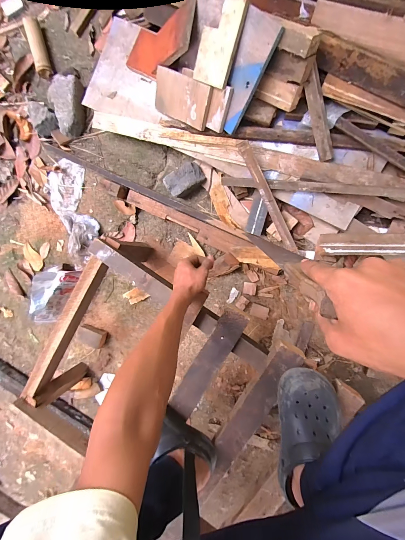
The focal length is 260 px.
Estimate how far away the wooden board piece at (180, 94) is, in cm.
73.8
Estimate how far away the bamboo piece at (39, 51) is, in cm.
89.4
